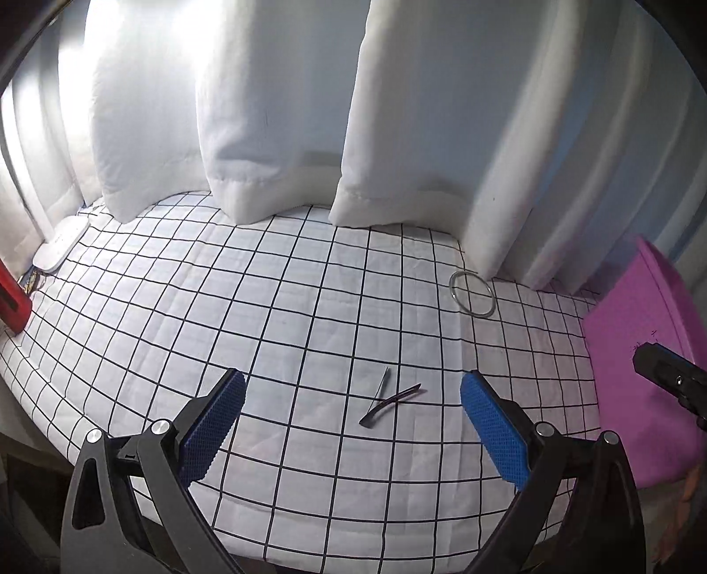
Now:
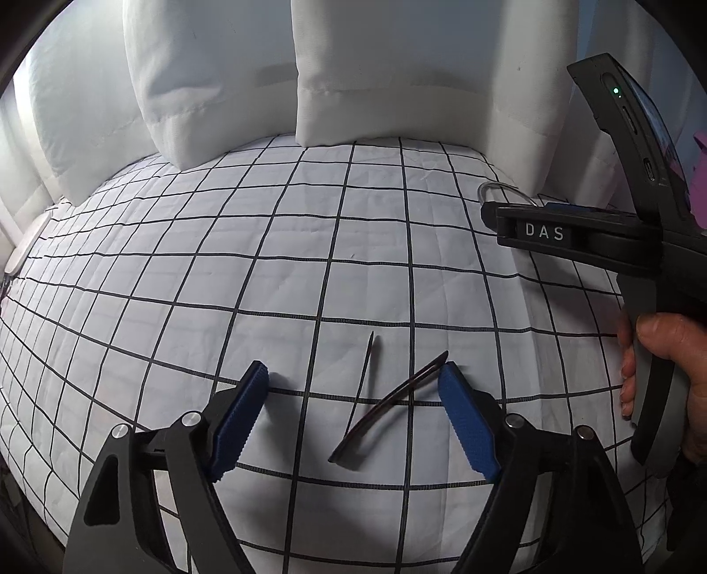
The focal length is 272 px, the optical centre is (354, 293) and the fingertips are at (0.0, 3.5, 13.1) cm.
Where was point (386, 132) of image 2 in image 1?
[394, 222]
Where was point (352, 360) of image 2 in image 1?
[370, 379]
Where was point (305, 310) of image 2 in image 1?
[346, 352]
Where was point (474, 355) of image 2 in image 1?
[429, 382]
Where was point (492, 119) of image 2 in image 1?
[469, 225]
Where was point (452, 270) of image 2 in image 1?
[423, 334]
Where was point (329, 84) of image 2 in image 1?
[363, 193]
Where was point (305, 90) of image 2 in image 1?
[344, 192]
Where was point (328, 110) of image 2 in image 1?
[358, 208]
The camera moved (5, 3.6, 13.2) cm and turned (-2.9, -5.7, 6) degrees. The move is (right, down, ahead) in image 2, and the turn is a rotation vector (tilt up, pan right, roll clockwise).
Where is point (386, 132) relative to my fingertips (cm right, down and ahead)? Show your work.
Same point in image 1: (394, 222)
Lens distortion: too large to triangulate
Depth by eye ≈ 24.9 cm
Right of the camera ≈ 3.4 cm
Down from the camera ≈ -17.0 cm
From the fingertips = (right, down, depth) − fingertips = (3.4, -17.0, 24.9) − (0.0, 3.5, 13.1) = (3.4, -20.5, 11.8) cm
Would the fingertips close on that exact spot? no
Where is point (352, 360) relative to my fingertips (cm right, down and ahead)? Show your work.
Same point in image 1: (370, 379)
Lens distortion: small
With the camera's turn undone = (370, 379) rotated by (2.9, 5.7, -6) degrees = (405, 362)
Shift in x = 405 − 352 = 53 px
Pixels from centre = 405 − 354 = 51 px
Depth = (focal length × move right − pixels from centre × move ahead) / shift = (272 × 5 − 51 × 13.2) / 53 = (1360 − 673.2) / 53 = 686.8 / 53 = 13.0 cm
Right of the camera = (x − centre x) × depth / focal length = (352 − 354) × 13.0 / 272 = -0.1 cm
Down from the camera = (y − centre y) × depth / focal length = (360 − 293) × 13.0 / 272 = 3.2 cm
From the fingertips = (right, down, depth) − fingertips = (-0.1, 3.2, 13.0) − (0.0, 3.5, 13.1) = (-0.1, -0.3, -0.1) cm
Would the fingertips close on that exact spot? yes
